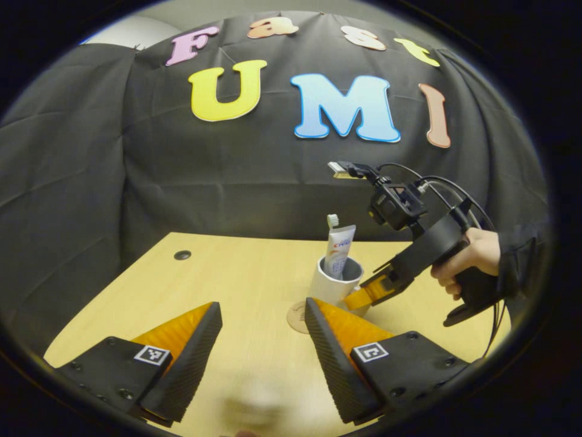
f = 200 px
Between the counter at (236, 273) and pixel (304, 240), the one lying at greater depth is pixel (304, 240).
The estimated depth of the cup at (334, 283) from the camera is 316 millimeters.
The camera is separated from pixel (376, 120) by 599 millimeters.
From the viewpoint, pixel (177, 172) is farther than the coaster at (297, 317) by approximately 332 millimeters.
